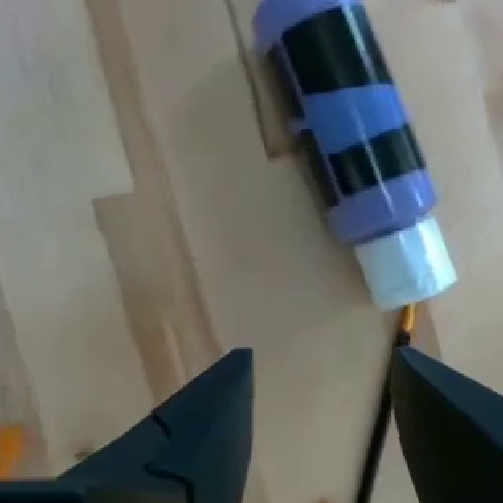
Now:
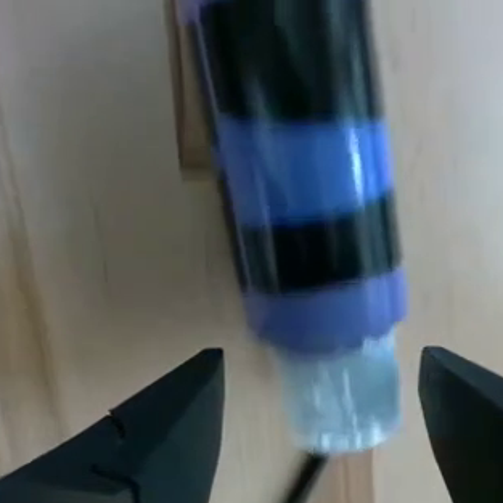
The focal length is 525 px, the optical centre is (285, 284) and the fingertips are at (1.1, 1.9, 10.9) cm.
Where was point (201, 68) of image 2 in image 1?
[285, 74]
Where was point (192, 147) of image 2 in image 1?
[272, 142]
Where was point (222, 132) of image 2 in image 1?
[304, 105]
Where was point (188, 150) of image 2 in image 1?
[270, 145]
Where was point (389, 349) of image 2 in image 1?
[433, 222]
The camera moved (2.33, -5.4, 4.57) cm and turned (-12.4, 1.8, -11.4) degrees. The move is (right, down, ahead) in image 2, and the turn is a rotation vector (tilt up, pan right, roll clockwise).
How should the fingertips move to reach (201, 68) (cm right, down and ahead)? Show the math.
Same point in image 1: (285, 74)
Lens distortion: small
With the camera's turn undone = (285, 74) rotated by (12.4, -1.8, 11.4) degrees = (326, -69)
Disparity in y = -69 - 68 = -137 px
Pixels from centre = -69 - 284 = -353 px
Depth = (focal length * move down - pixels from centre * move ahead) / disparity = (525 * (-5.4) - (-353) * 4.57) / (-137) = (-2835 - (-1613.21)) / (-137) = -1221.79 / (-137) = 8.9 cm
Right of the camera = (x - centre x) * depth / focal length = (201 - 285) * 8.9 / 525 = -1.4 cm
Down from the camera = (y - centre y) * depth / focal length = (68 - 284) * 8.9 / 525 = -3.7 cm
Offset = (right, down, depth) - fingertips = (-1.4, -3.7, 8.9) - (1.1, 1.9, 10.9) = (-2.5, -5.6, -2.0) cm
If I closed now, would that point be between the fingertips? no
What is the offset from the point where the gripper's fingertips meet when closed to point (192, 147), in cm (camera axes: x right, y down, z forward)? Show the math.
Same point in image 1: (272, 142)
Lens distortion: small
With the camera's turn undone = (272, 142) rotated by (12.4, -1.8, 11.4) degrees = (296, 10)
Disparity in y = 10 - 147 = -137 px
Pixels from centre = 10 - 284 = -274 px
Depth = (focal length * move down - pixels from centre * move ahead) / disparity = (525 * (-5.4) - (-274) * 4.57) / (-137) = (-2835 - (-1252.18)) / (-137) = -1582.82 / (-137) = 11.6 cm
Right of the camera = (x - centre x) * depth / focal length = (192 - 285) * 11.6 / 525 = -2.1 cm
Down from the camera = (y - centre y) * depth / focal length = (147 - 284) * 11.6 / 525 = -3.0 cm
Offset = (right, down, depth) - fingertips = (-2.1, -3.0, 11.6) - (1.1, 1.9, 10.9) = (-3.2, -4.9, 0.7) cm
If I closed now, would that point be between the fingertips? no
